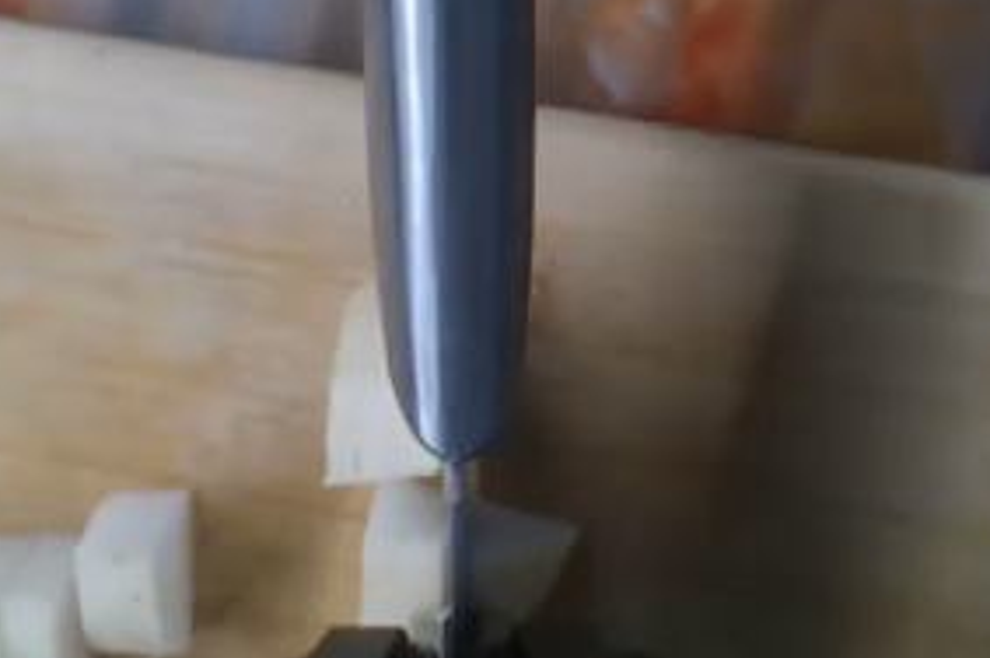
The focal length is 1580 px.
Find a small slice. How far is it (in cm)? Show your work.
Position in the image: (138, 544)
Edges: (132, 495), (132, 652)
Size in the image = 652 - 495 = 157 px
True size: about 2.6 cm
Distance from the camera = focal length * true size / size in the image = 1580 * 2.6 / 157 = 26.2 cm
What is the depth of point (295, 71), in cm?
27.8
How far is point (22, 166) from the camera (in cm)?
28.4
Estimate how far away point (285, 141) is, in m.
0.28
